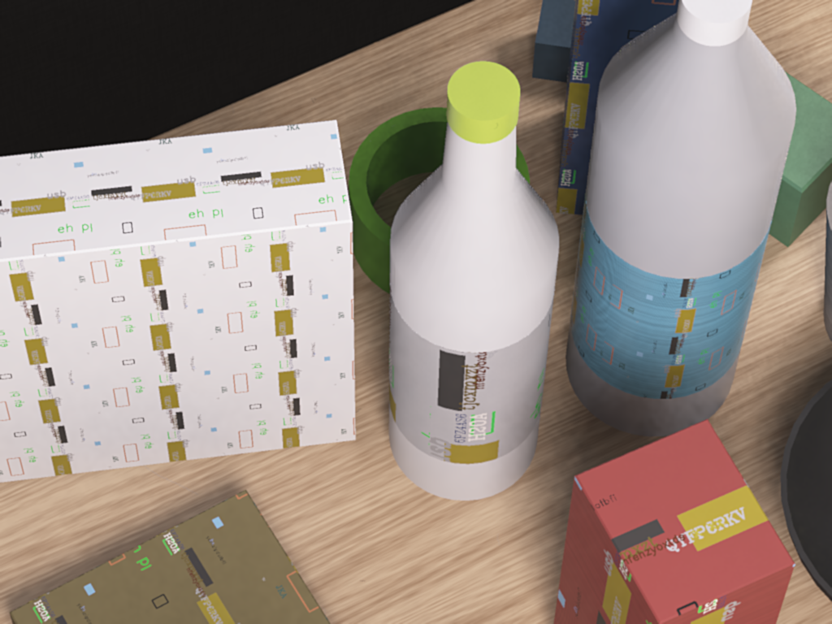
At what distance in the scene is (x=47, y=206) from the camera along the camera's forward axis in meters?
1.16

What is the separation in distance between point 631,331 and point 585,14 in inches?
6.06

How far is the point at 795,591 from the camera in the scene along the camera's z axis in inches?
51.14

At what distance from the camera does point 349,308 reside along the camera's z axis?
122.5 cm

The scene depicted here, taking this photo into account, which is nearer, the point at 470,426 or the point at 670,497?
the point at 670,497

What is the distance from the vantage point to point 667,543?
1.11 metres

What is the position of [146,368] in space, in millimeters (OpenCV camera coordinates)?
(-128, 27, 1246)

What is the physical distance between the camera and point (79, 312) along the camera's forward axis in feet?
3.92

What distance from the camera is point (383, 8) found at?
199.6cm

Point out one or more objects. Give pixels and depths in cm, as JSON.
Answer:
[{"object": "bottle", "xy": [470, 302], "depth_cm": 115.9}]

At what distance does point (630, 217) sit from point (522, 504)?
20.2cm

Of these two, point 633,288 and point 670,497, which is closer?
point 670,497

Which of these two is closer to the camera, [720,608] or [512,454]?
[720,608]

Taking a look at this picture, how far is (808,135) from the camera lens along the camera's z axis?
53.97 inches

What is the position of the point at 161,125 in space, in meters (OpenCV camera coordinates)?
(-0.191, -0.140, 1.973)

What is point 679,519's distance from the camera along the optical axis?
3.654ft

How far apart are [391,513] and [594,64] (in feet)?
0.81

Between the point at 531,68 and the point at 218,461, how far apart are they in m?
0.30
